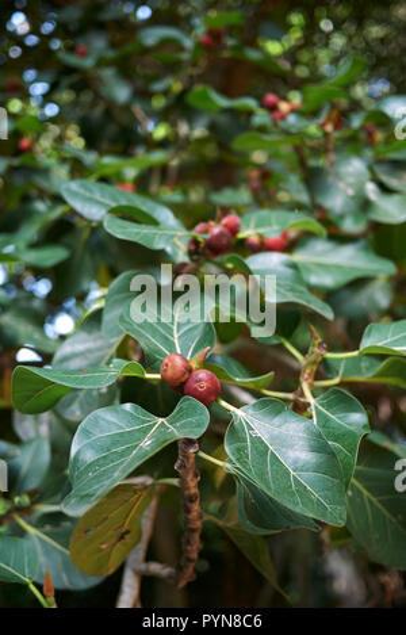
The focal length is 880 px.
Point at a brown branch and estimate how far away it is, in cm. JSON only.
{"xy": [188, 511], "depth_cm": 45.9}
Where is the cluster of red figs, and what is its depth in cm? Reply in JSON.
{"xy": [190, 379], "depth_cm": 42.8}
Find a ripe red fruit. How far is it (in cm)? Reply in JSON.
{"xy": [203, 386], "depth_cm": 42.2}
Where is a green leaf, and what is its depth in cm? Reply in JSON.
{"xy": [123, 446], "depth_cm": 39.7}
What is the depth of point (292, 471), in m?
0.403
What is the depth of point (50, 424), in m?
0.625
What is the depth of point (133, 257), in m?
0.643
